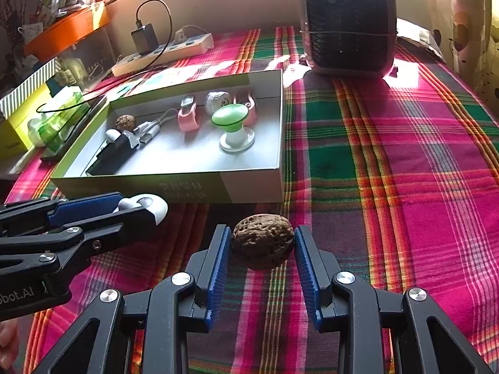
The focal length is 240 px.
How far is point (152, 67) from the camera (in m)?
0.46
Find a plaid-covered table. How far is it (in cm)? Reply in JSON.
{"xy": [440, 182], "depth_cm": 15.7}
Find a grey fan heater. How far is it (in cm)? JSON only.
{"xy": [349, 23], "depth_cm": 22.5}
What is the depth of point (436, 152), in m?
0.18
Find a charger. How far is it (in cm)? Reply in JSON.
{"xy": [143, 39], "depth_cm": 44.3}
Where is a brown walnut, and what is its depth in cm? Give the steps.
Location: (262, 246)
Endpoints: (262, 213), (262, 270)
Apparent span = 270 - 213 = 57 px
True span ≈ 2.8 cm
Distance from the camera = focal length * true span / apparent span = 240 * 2.8 / 57 = 11.8 cm
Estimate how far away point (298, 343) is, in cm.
10.7
